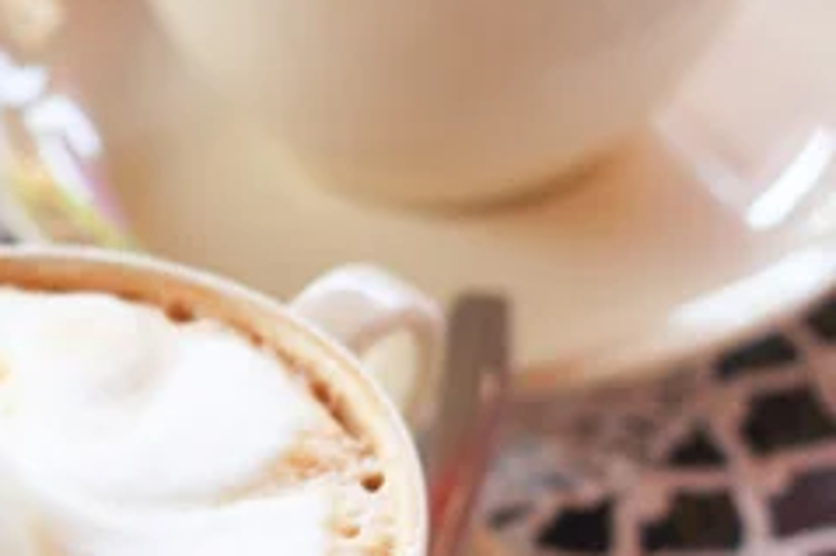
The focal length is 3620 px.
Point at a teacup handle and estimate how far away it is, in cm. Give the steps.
Pixel: (376, 323)
Endpoints: (320, 278), (435, 368)
Size in pixels = sqrt((435 - 320)^2 + (368 - 278)^2) = 146 px
Actual size ≈ 1.8 cm
Depth = focal length * actual size / size in pixels = 3620 * 1.8 / 146 = 44.6 cm
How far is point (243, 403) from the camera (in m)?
0.433
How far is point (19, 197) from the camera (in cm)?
54.0
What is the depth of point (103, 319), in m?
0.445
